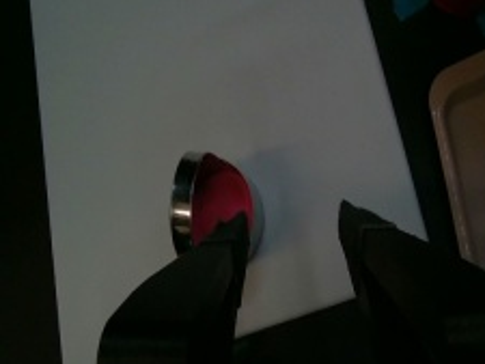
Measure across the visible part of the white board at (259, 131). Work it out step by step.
Physical span ≈ 27.3 cm
Endpoints: (43, 151), (393, 119)
Span in the image = √((393 − 43)² + (151 − 119)²) = 351 px
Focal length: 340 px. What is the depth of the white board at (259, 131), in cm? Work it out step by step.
Distance = focal length × physical span ÷ span in the image = 340 × 27.3 ÷ 351 = 26.4 cm
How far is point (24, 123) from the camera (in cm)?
28.3
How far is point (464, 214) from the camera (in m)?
0.206
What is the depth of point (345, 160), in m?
0.226
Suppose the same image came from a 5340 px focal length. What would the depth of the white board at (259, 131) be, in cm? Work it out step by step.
Distance = focal length × physical span ÷ span in the image = 5340 × 27.3 ÷ 351 = 415.3 cm
